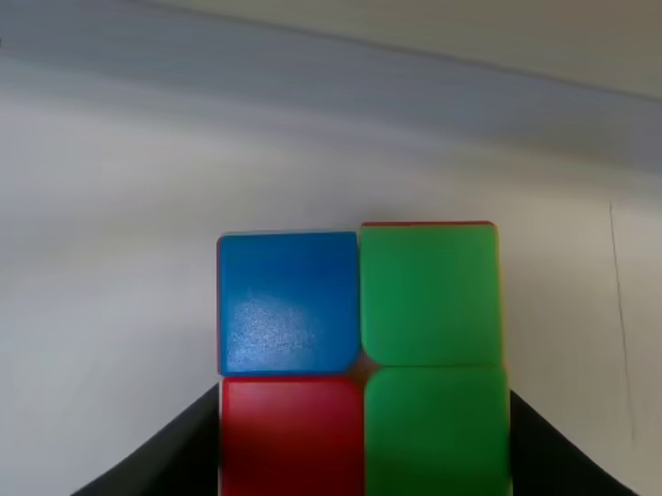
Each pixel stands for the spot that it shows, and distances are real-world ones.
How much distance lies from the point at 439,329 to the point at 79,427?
0.387 ft

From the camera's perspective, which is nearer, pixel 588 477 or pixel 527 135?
pixel 588 477

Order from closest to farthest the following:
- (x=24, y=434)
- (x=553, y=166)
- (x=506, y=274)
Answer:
1. (x=24, y=434)
2. (x=506, y=274)
3. (x=553, y=166)

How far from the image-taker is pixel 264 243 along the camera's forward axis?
82 millimetres

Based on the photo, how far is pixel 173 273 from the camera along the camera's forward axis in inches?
6.29

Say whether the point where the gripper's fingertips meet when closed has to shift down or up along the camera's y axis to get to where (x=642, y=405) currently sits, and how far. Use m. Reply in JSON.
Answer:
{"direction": "down", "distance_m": 0.025}

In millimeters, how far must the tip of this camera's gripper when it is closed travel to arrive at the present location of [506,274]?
94

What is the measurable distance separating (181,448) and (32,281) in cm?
11.7

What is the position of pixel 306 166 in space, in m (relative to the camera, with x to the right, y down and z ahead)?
(-0.009, -0.033, 0.181)

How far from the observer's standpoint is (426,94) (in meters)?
0.20

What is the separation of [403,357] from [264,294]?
27 millimetres

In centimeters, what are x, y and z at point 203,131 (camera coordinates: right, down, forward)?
(-5.0, -4.6, 18.5)

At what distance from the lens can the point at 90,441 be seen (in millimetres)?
136

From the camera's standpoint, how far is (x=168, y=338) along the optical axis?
0.494ft

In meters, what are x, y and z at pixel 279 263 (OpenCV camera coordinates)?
(-0.009, 0.003, 0.081)

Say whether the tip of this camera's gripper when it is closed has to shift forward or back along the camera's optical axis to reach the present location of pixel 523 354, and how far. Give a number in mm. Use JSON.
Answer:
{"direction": "forward", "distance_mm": 58}

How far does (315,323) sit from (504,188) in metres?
0.14

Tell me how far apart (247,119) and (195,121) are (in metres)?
0.02

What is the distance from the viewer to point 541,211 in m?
0.18

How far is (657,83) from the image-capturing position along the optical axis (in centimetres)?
19.3

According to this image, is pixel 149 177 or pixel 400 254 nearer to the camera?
pixel 400 254

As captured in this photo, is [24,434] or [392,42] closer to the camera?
[24,434]

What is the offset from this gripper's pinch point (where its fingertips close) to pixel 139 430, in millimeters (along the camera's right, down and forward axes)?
(-65, 23, 40)

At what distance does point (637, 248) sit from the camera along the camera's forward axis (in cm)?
17.8

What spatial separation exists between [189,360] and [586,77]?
204 millimetres

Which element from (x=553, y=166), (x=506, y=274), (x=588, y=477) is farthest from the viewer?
(x=553, y=166)

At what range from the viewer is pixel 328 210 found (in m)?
0.17
